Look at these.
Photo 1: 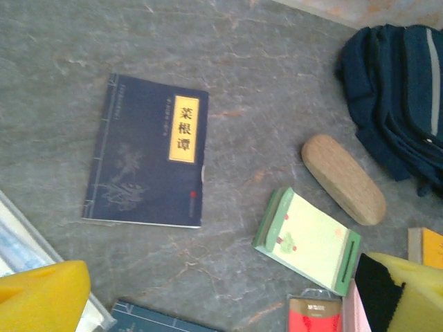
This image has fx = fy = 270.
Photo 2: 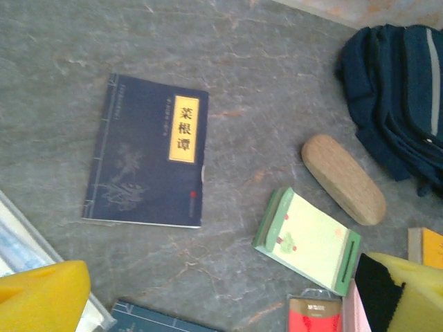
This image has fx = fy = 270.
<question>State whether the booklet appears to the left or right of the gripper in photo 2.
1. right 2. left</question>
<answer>2. left</answer>
